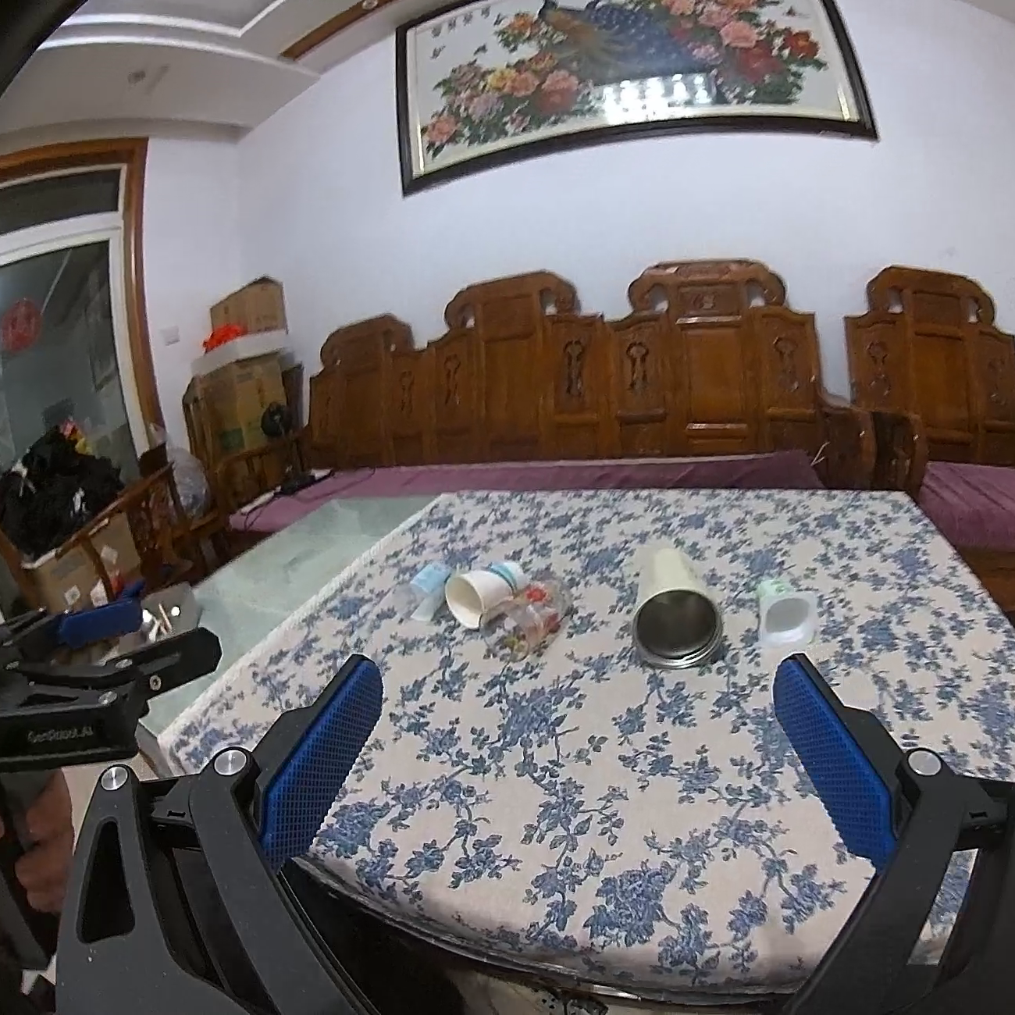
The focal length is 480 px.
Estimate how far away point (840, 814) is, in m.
0.071
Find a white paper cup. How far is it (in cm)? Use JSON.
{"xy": [475, 593], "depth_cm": 56.5}
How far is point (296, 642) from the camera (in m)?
0.570
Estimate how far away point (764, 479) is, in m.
1.244
